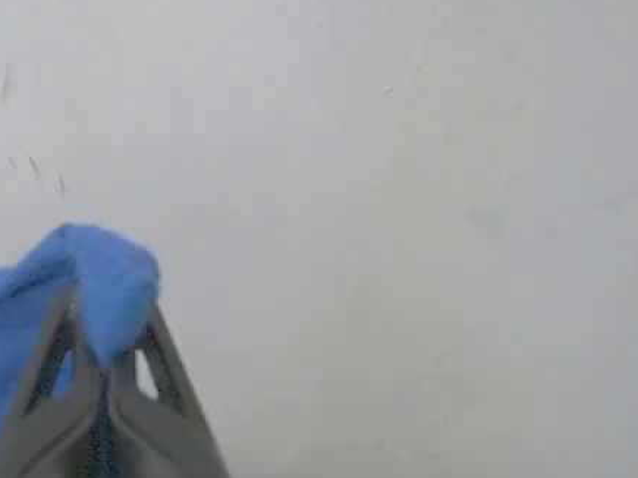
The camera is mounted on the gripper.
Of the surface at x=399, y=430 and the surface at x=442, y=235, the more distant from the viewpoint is the surface at x=399, y=430.
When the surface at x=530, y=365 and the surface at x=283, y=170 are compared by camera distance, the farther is the surface at x=530, y=365.
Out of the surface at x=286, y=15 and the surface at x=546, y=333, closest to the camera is the surface at x=286, y=15.
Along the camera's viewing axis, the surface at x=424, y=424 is 0.583 meters out.
